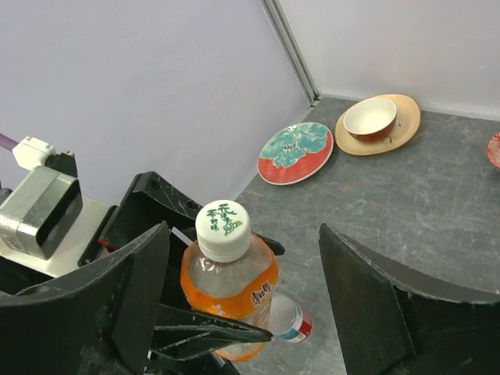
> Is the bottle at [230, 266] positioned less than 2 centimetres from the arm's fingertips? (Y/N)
N
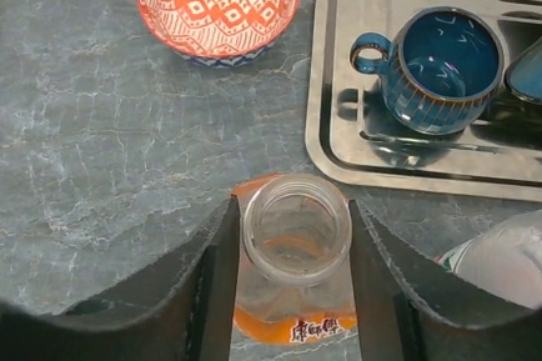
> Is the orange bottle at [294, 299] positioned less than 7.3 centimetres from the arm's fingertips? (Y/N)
Y
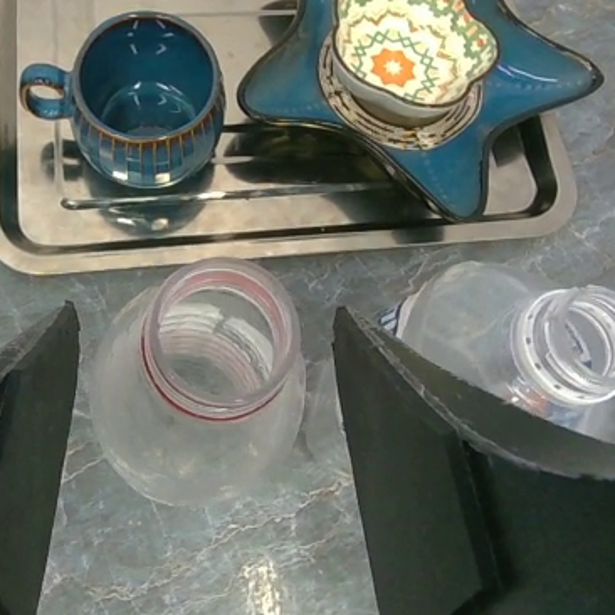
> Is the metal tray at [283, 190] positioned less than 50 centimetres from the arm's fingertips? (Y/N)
Y
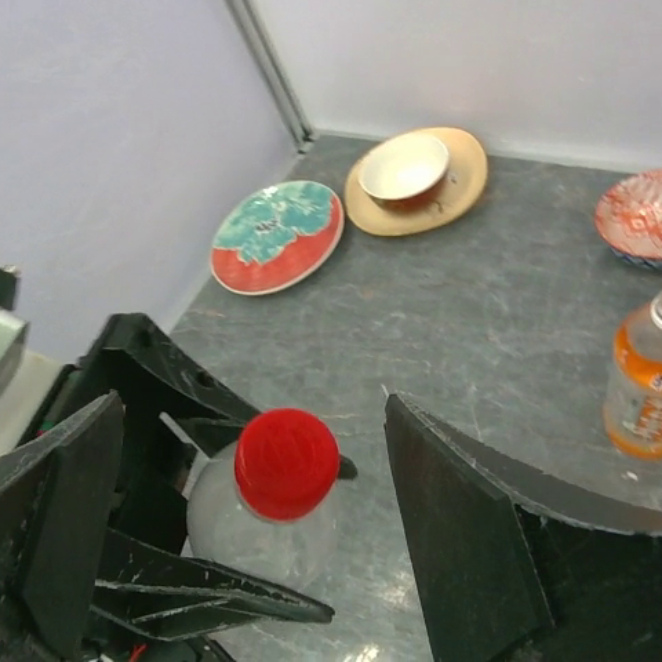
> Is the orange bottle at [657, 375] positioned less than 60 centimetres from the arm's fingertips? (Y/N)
Y
